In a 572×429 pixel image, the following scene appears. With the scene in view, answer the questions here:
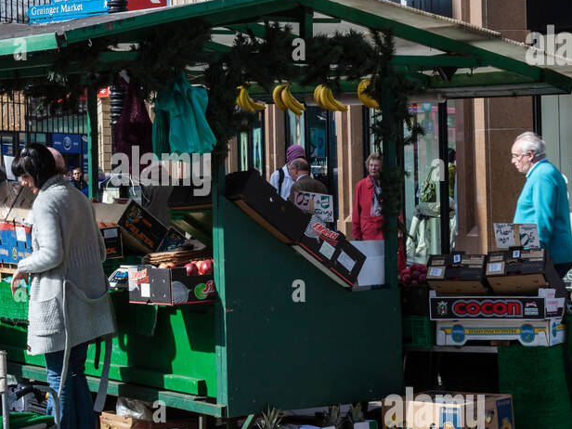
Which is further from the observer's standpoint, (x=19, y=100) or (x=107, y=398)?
(x=19, y=100)

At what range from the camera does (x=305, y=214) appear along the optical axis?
732 centimetres

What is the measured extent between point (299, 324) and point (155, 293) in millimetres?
848

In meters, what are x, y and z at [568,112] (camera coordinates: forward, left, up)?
(14.79, -3.12, 1.13)

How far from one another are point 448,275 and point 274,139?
57.1 feet

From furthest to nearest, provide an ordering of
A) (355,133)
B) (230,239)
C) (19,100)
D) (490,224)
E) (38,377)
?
(355,133) → (490,224) → (19,100) → (38,377) → (230,239)

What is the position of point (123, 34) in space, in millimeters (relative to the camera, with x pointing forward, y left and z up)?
(7165, 901, 997)

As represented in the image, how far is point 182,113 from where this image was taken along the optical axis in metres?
7.19

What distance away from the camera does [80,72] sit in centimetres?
758

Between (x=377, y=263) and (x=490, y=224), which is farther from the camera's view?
(x=490, y=224)

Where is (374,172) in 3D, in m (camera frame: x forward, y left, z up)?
(12.66, -0.85, 0.41)

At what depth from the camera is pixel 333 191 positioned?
21.4 metres

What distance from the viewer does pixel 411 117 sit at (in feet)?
28.1

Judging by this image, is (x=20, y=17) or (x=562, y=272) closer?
(x=562, y=272)

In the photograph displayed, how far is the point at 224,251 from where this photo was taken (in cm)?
710

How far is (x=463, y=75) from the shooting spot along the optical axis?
970 cm

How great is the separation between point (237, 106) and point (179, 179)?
55cm

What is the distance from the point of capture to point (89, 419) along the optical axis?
7561 millimetres

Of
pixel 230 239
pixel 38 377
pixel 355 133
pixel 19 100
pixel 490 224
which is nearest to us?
pixel 230 239

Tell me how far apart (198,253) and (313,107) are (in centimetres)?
1375

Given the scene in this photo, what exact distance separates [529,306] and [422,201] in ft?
29.3

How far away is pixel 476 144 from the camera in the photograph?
47.3ft

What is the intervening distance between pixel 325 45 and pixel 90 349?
2482 millimetres
